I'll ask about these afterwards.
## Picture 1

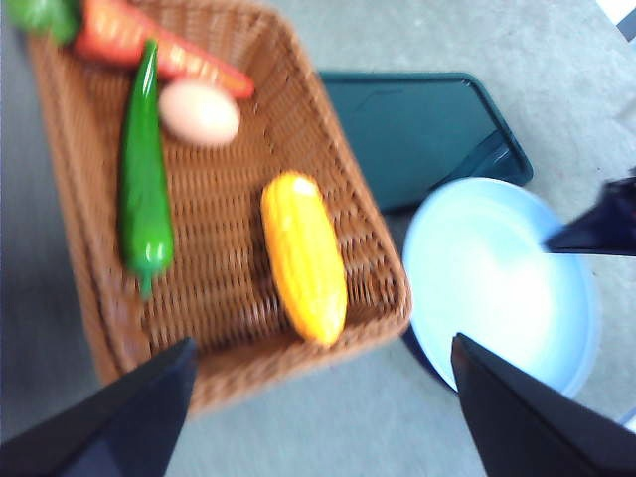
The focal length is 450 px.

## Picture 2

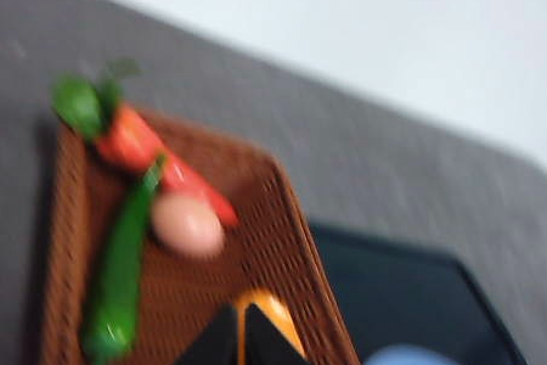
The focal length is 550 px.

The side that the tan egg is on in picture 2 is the left.
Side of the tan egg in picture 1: left.
